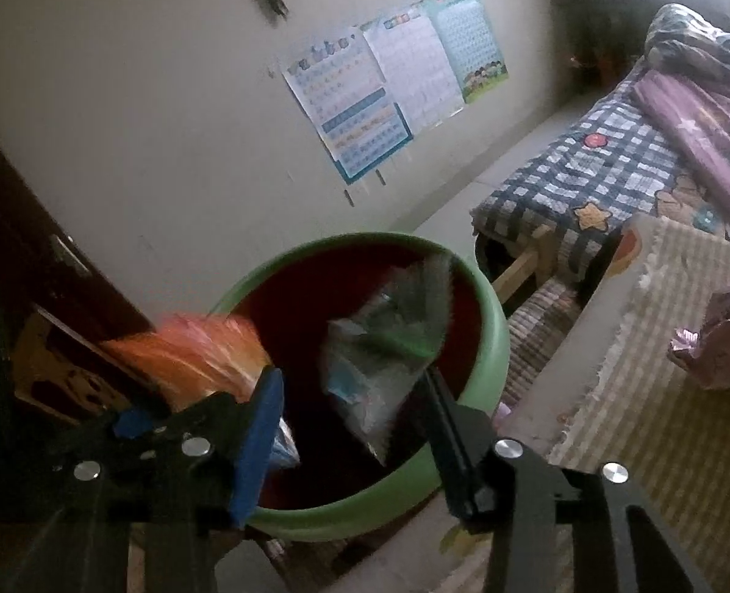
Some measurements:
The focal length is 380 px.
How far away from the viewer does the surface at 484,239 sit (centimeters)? 94.7 centimeters
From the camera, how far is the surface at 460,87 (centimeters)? 159.3 centimeters
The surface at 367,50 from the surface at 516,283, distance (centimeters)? 118.9 centimeters
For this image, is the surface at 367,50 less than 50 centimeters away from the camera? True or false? False
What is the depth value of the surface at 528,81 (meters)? 1.798 meters
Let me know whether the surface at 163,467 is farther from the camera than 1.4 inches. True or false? True
